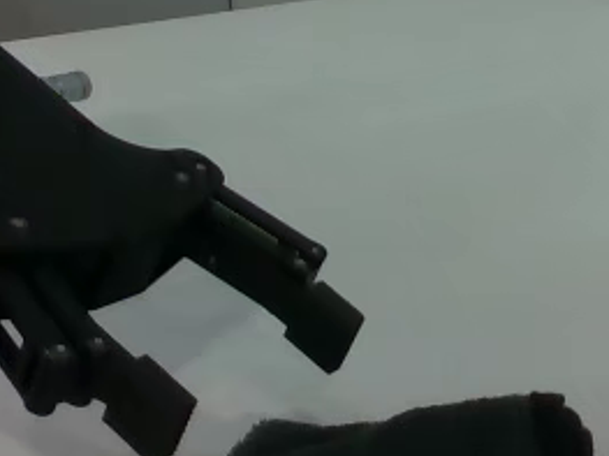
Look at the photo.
the spot at pixel (209,72) depth estimate - 712 millimeters.
depth of the spot at pixel (156,350) - 498 millimeters.
the spot at pixel (545,47) rearward offset from the spot at pixel (19,285) - 390 millimeters.
more distant: the spot at pixel (244,170) or the spot at pixel (228,350) - The spot at pixel (244,170).
